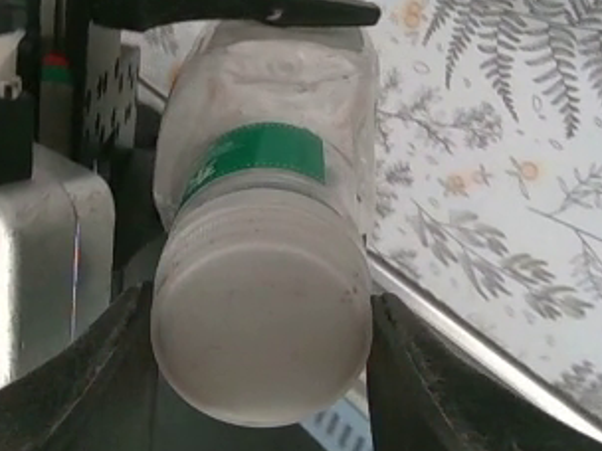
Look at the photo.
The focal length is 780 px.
<question>Is the white cap's width under 7cm?</question>
<answer>Yes</answer>
<question>the depth at the white cap? A rough figure will do. Use a full sentence.</question>
<answer>The camera is separated from the white cap by 13cm.</answer>
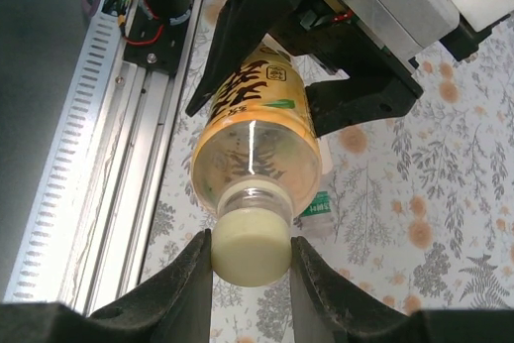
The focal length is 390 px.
<question>the depth at the pale round plastic cap? A rough figure will do. Use a full sentence.</question>
<answer>The camera is separated from the pale round plastic cap by 13cm.</answer>
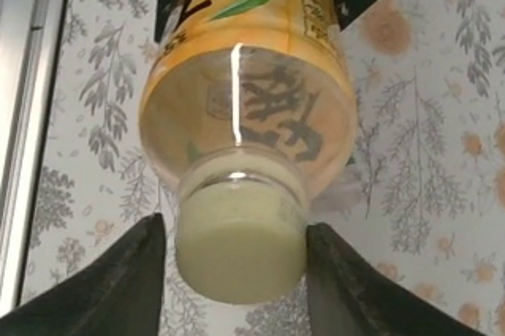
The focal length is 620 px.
<question>the depth at the white cap? A rough figure will do. Use a full sentence.</question>
<answer>The camera is separated from the white cap by 13cm.</answer>
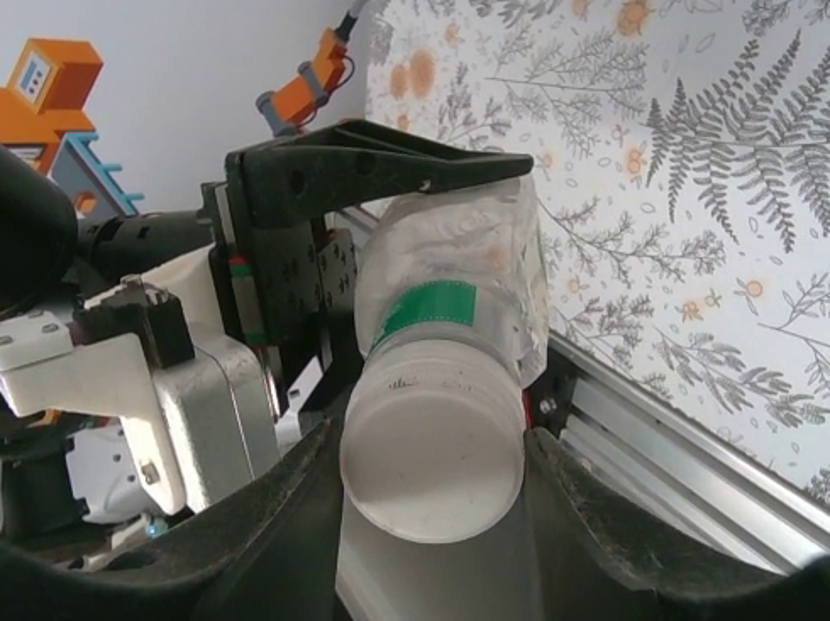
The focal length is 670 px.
<question>the depth at the small round white plastic cap? A rough figure will do. Use a full sentence.</question>
<answer>The camera is separated from the small round white plastic cap by 14cm.</answer>
